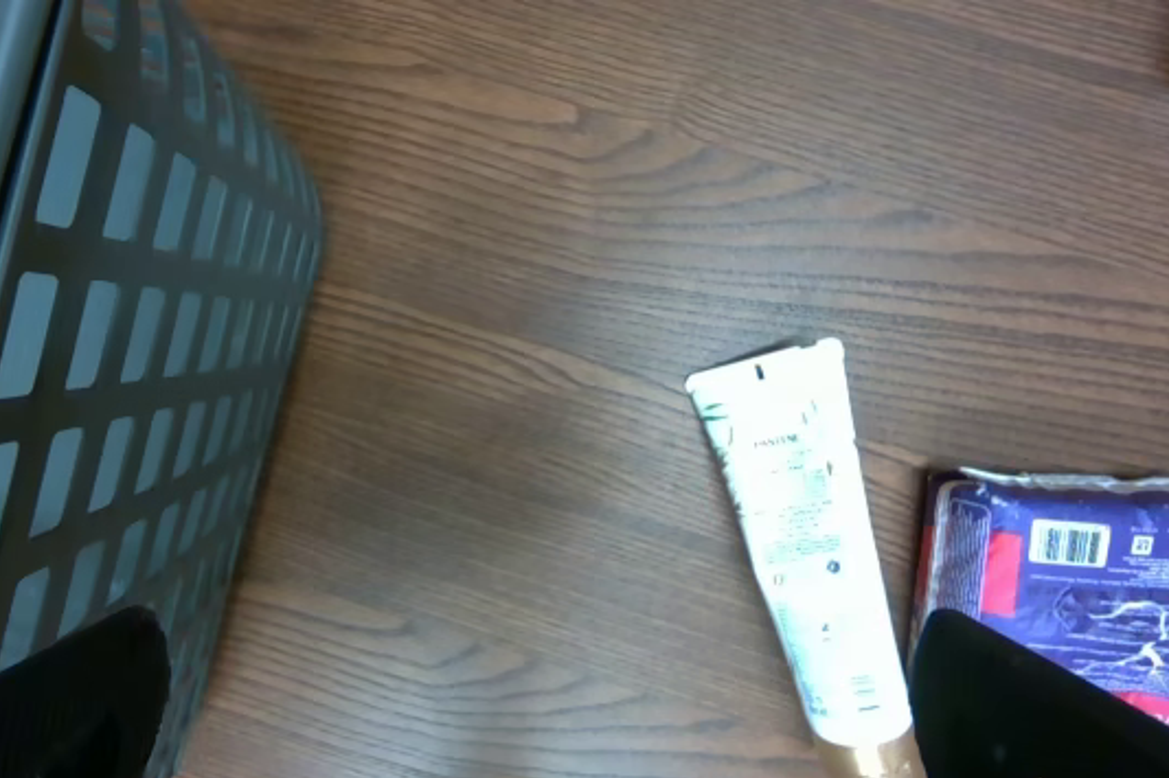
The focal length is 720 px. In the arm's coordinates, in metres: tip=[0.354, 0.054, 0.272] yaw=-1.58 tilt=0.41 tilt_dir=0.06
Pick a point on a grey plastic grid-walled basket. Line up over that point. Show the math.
Grey plastic grid-walled basket: at (126, 307)
Spot straight below the gripper: (540, 438)
Gap right in the picture: about -0.101 m
Gap up in the picture: about 0.051 m
Picture right, in the arm's axes = (cos(yaw), sin(yaw)) = (cos(-1.58), sin(-1.58)) = (-0.009, -1.000)
Picture up, in the arm's axes = (-sin(yaw), cos(yaw)) = (1.000, -0.009)
Move = gap right * picture right + gap up * picture up = -0.101 * (-0.009, -1.000) + 0.051 * (1.000, -0.009) = (0.052, 0.101) m
Goal = tip + move = (0.354, 0.054) + (0.052, 0.101) = (0.406, 0.155) m
Distance to move = sqrt(0.052^2 + 0.101^2) = 0.114 m
Already lined up (within 0.02 m)? 0.114 >= 0.02, so no
